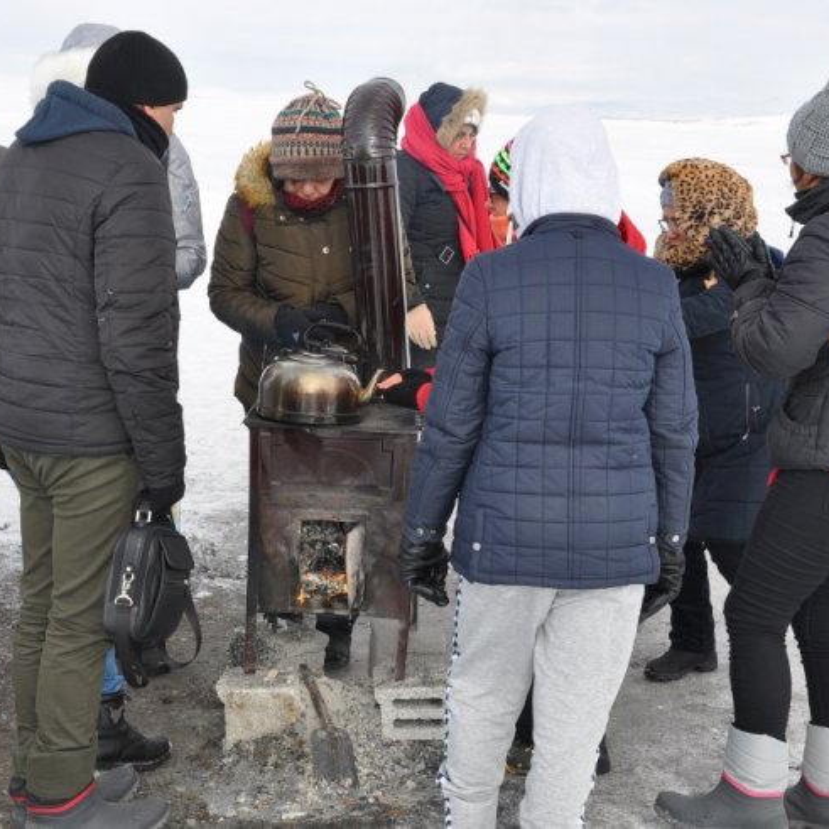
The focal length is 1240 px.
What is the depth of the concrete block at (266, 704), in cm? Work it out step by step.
Edges: (218, 701), (307, 701)
Actual span ≈ 28.4 cm
Span in pixels = 307 − 218 = 89 px
Depth = focal length × actual span / span in pixels = 1240 × 28.4 / 89 = 395.7 cm
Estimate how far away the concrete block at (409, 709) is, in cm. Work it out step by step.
Edges: (374, 698), (444, 698)
Actual span ≈ 22.8 cm
Span in pixels = 444 − 374 = 70 px
Depth = focal length × actual span / span in pixels = 1240 × 22.8 / 70 = 403.9 cm
